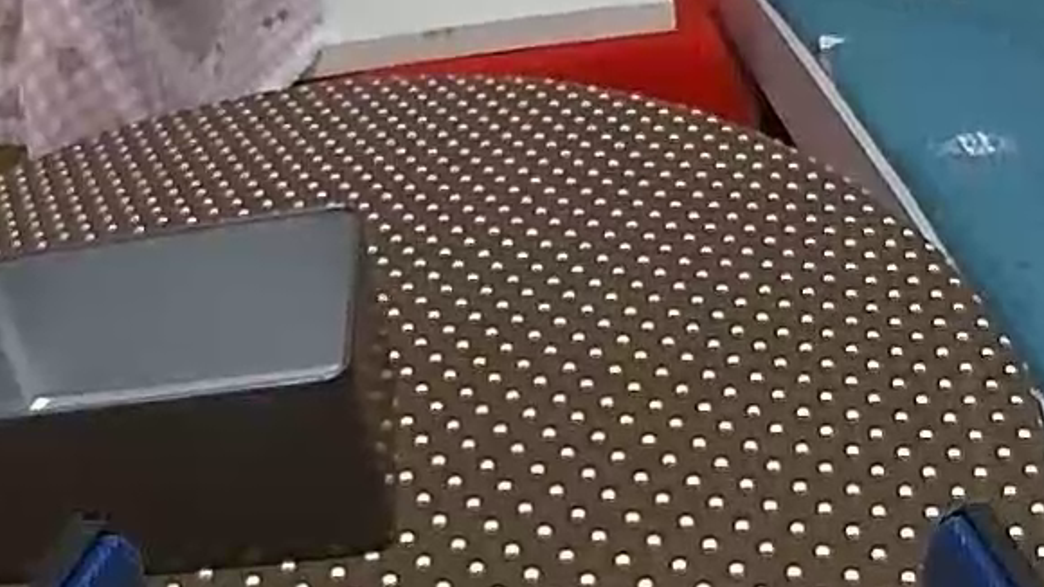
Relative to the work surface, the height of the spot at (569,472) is 0.000 m.
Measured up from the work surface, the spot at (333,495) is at 0.025 m.
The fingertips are 0.146 m off the work surface.
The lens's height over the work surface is 0.246 m.
